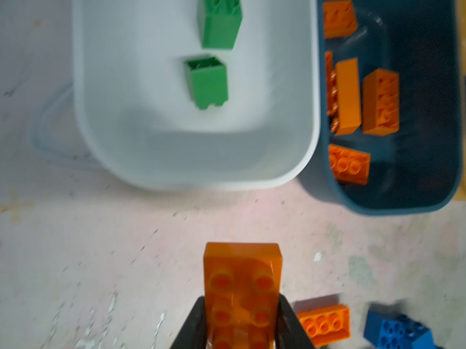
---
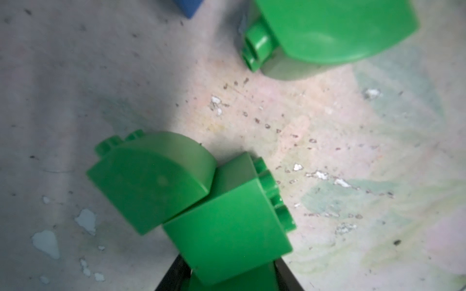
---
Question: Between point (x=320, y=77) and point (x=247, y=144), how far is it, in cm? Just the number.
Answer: 4.2

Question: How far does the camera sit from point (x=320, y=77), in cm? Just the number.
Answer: 7.2

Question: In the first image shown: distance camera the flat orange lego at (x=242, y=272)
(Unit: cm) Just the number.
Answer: 7.2

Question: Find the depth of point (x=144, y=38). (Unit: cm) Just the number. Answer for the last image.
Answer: 7.0

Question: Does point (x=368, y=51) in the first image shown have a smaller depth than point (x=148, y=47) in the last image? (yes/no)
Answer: No

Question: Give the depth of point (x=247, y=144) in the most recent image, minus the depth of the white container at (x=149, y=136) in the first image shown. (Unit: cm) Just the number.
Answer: -10.7

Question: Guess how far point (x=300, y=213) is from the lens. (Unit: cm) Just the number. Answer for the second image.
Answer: 9.1

